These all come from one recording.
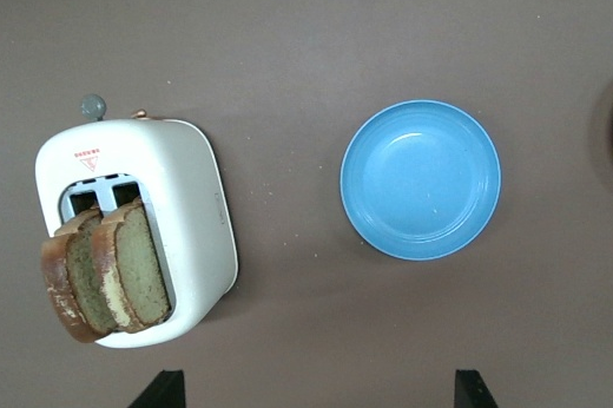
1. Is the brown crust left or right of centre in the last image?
Left.
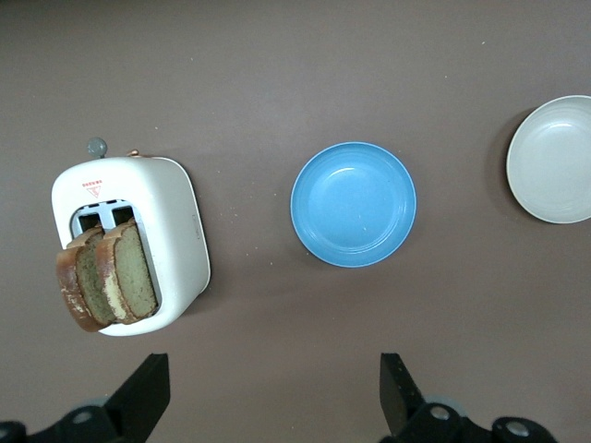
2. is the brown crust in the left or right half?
Left.
